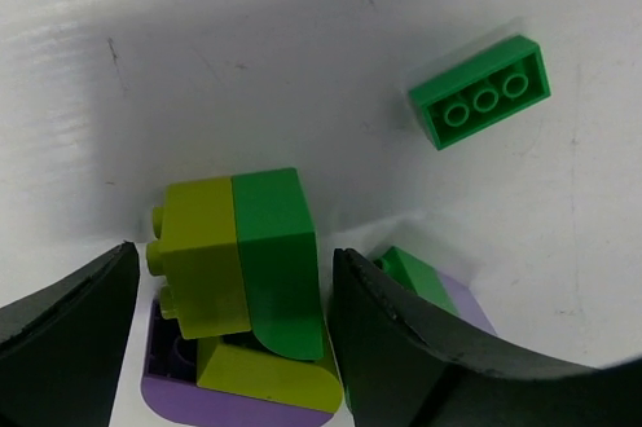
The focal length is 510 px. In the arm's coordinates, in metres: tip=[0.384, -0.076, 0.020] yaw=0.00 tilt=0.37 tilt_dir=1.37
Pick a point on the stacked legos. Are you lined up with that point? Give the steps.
Stacked legos: at (243, 295)
Spot straight below the gripper: (234, 254)
Error right in the image ≈ 0.001 m
Error up in the image ≈ 0.003 m
Image right, in the arm's axes = (cos(yaw), sin(yaw)) = (cos(0.00), sin(0.00)) = (1.000, 0.000)
Image up, in the arm's axes = (-sin(yaw), cos(yaw)) = (0.000, 1.000)
Move = error right × image right + error up × image up = 0.001 × (1.000, 0.000) + 0.003 × (0.000, 1.000) = (0.001, 0.003) m
Goal = tip + move = (0.384, -0.076) + (0.001, 0.003) = (0.385, -0.073) m
Distance to move = √(0.001² + 0.003²) = 0.003 m
Lined up (within 0.02 m)? 0.003 < 0.02, so yes
